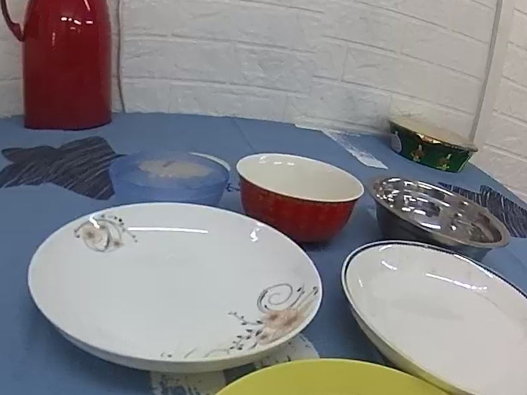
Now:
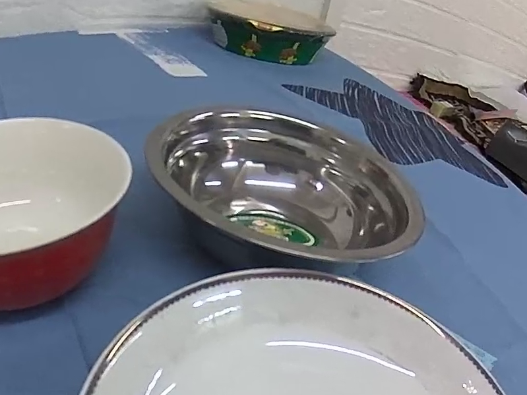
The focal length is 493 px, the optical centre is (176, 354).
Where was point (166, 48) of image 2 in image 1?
[359, 146]
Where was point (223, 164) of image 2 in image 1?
[402, 206]
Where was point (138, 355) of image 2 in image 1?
[368, 255]
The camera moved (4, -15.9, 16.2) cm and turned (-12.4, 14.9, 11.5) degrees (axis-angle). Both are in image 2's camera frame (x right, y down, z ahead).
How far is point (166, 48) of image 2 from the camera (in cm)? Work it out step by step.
Same point in image 1: (359, 146)
Lens distortion: too large to triangulate
Depth by eye ≈ 48.1 cm
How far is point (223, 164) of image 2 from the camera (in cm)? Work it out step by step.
Same point in image 1: (402, 206)
Lens distortion: too large to triangulate
Depth by eye ≈ 25.5 cm
